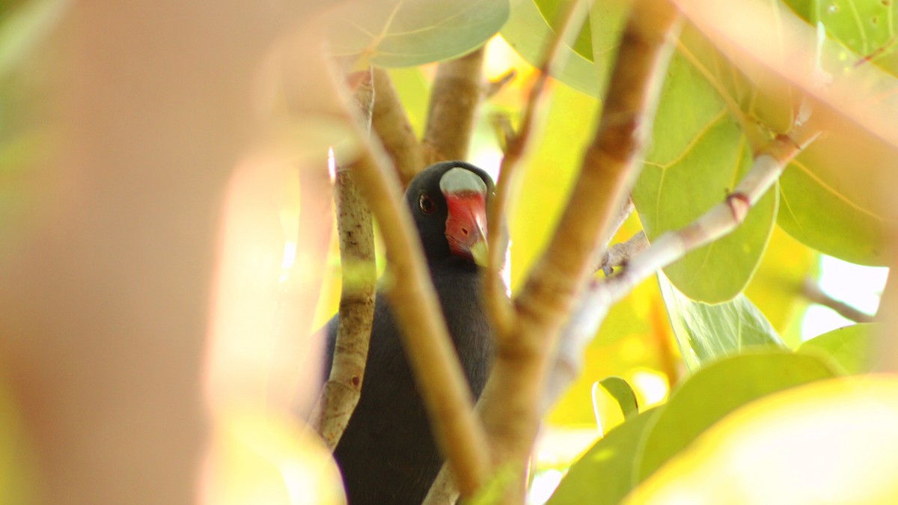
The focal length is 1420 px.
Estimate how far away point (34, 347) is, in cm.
34.3
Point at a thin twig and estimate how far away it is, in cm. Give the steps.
Location: (350, 298)
Opposite edges: (331, 448), (369, 71)
Size in the image = sqrt((369 - 331)^2 + (448 - 71)^2) = 379 px
Physical size: about 15.9 cm
Depth = focal length * physical size / size in the image = 1420 * 15.9 / 379 = 59.6 cm
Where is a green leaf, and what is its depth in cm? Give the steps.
Location: (701, 176)
Opposite edges: (685, 36), (715, 302)
Size in the image = sqrt((715 - 685)^2 + (302 - 36)^2) = 268 px
Physical size: about 11.3 cm
Depth = focal length * physical size / size in the image = 1420 * 11.3 / 268 = 59.9 cm
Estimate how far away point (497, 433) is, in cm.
41.3
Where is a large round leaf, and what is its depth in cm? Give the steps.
Location: (720, 400)
Opposite edges: (634, 463), (813, 357)
Size in the image = sqrt((813 - 634)^2 + (463 - 357)^2) = 208 px
Physical size: about 6.9 cm
Depth = focal length * physical size / size in the image = 1420 * 6.9 / 208 = 47.1 cm
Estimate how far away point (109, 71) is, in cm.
35.0
